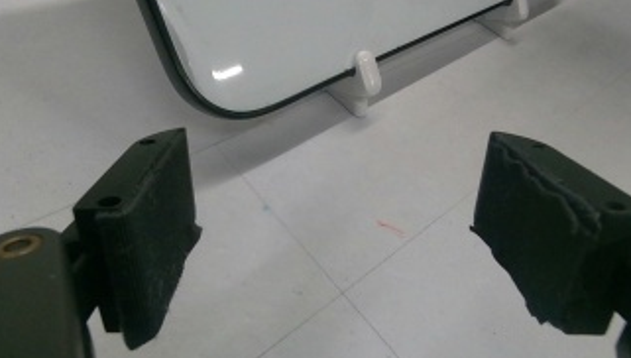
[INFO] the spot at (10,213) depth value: 0.162 m
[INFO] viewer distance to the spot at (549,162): 0.091 m
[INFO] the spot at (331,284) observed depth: 0.172 m
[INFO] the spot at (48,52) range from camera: 0.223 m
